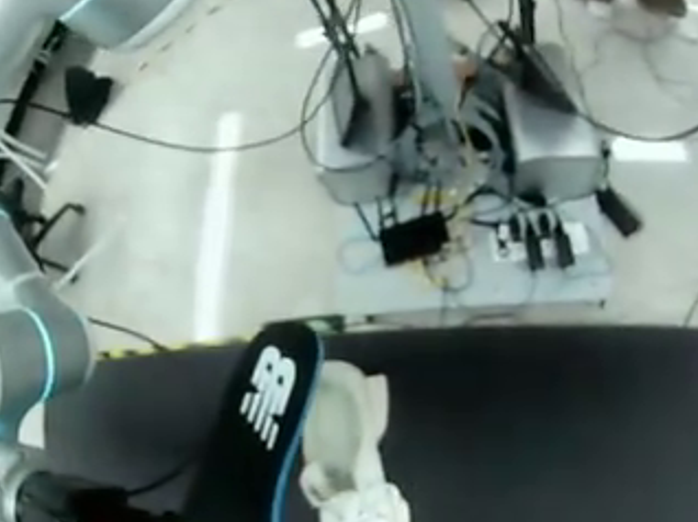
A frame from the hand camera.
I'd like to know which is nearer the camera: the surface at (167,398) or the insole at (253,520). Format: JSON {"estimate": "insole at (253,520)"}
